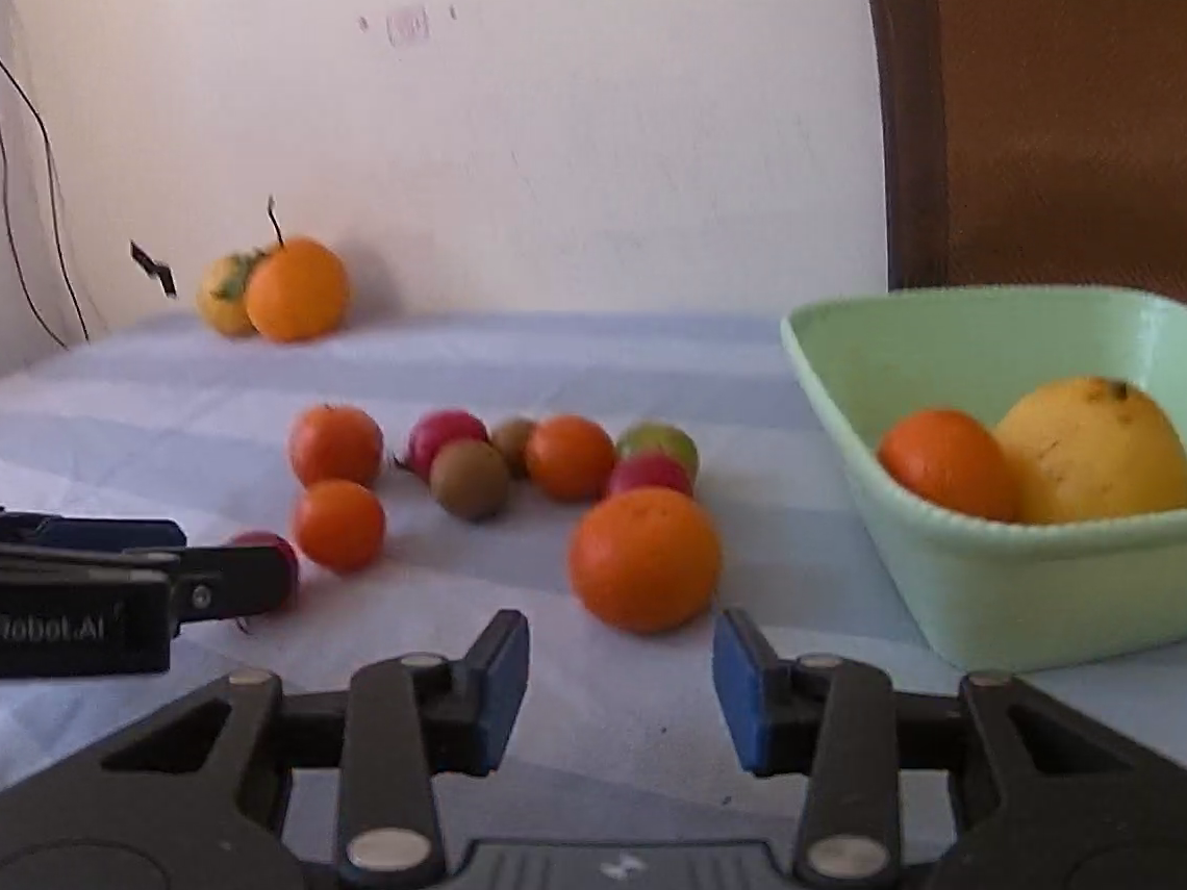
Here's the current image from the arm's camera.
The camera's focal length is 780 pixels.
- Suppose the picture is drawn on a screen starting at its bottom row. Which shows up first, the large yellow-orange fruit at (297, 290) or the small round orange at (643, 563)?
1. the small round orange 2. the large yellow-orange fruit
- 1
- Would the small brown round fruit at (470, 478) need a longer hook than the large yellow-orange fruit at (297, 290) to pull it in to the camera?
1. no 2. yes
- 1
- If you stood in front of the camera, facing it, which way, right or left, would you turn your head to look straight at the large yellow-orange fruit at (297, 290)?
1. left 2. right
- 2
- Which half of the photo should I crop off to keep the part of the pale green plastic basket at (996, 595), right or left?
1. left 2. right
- 1
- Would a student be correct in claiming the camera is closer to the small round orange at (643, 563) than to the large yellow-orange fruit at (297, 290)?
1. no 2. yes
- 2
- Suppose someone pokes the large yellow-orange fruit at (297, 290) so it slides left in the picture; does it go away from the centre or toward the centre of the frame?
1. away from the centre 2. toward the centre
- 1
